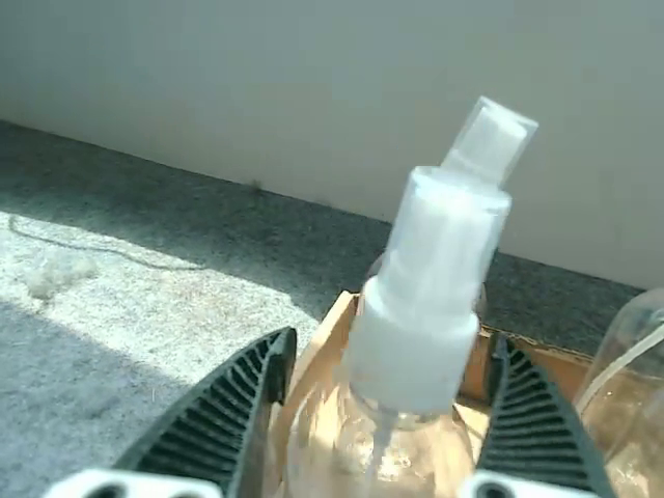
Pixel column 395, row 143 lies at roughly 32.8cm from the camera.
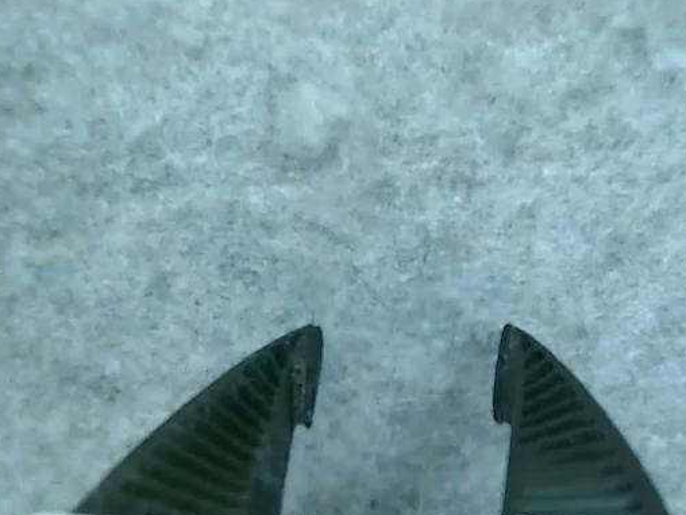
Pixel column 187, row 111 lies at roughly 11.2cm from the camera.
